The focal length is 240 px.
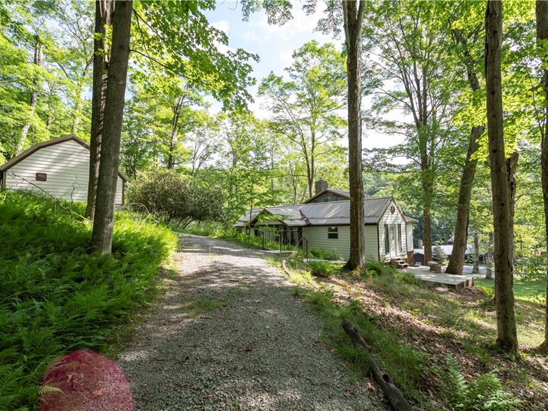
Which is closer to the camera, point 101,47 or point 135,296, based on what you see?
point 135,296

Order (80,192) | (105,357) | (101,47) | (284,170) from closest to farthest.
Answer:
(105,357) < (101,47) < (80,192) < (284,170)

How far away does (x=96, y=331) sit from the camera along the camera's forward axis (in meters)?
3.06

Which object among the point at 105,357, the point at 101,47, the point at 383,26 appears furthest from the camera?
the point at 383,26

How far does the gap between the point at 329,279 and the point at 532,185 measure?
1532cm

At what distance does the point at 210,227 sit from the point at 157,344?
2007 centimetres

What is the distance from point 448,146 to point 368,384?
13395 millimetres

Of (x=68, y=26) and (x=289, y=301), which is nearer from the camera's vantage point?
(x=289, y=301)

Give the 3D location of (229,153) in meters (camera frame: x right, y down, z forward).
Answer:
(-3.89, -4.65, 22.00)

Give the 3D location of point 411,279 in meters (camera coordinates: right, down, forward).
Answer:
(5.68, 3.07, 9.86)

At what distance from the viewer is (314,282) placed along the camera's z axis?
6.53 metres

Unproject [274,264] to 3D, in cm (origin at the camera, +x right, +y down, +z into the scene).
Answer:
(2, 193, 791)

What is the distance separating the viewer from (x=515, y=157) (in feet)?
23.2

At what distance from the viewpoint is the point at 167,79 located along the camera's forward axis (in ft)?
24.7

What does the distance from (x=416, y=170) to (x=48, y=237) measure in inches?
641

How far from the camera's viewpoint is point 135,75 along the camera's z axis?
7.36 meters

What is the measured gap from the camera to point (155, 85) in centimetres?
772

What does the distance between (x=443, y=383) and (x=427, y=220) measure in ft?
45.7

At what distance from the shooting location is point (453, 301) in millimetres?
7789

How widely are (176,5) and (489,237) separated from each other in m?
27.1

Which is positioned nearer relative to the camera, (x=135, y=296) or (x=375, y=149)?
(x=135, y=296)

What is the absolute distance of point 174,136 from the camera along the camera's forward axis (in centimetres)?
2183

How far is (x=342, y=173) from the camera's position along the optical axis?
26.8m
